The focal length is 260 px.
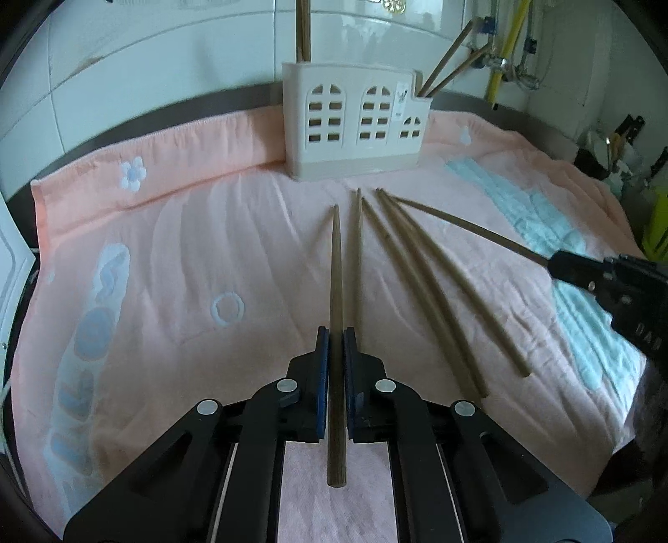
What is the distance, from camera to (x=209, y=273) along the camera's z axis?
0.191 metres

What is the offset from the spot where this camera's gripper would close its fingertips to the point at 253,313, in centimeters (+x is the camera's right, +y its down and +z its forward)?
(-5.7, -0.5, 3.8)

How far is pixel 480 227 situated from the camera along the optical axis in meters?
0.250

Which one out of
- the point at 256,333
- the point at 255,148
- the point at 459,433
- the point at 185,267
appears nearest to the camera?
the point at 459,433

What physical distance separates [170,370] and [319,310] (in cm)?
11.2

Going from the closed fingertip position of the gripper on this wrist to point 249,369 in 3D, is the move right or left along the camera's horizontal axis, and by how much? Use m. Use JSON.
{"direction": "left", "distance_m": 0.052}

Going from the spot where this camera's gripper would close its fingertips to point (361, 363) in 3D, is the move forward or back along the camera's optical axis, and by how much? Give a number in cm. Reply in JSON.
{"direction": "back", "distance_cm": 4.4}

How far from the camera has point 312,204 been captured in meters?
0.259

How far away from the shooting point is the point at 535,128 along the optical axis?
0.451 m

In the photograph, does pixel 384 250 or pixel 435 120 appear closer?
pixel 384 250

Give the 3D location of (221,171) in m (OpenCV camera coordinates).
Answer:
(-0.143, -0.123, 0.283)

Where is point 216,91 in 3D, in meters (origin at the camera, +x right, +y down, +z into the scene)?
(-0.152, -0.226, 0.241)

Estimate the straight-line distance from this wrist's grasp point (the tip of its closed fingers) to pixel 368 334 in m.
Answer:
0.040

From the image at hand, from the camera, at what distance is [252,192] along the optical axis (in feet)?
0.890

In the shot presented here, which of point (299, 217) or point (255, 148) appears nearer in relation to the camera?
point (299, 217)

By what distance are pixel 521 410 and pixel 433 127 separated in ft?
1.387

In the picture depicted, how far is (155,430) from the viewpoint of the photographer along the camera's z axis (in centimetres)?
10.5

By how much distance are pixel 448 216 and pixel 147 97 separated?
1.315ft

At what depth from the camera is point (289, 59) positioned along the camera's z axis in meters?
0.252

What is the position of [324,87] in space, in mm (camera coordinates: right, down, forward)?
(-12, -189, 217)

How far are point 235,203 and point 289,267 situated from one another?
0.115 metres

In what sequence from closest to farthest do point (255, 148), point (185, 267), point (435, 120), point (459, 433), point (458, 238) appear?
point (459, 433)
point (185, 267)
point (458, 238)
point (255, 148)
point (435, 120)

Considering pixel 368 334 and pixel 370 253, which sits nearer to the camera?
pixel 368 334

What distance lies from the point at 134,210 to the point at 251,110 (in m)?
0.196

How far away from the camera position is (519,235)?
0.826 feet

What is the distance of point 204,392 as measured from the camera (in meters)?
0.128

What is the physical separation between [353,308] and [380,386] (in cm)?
10.5
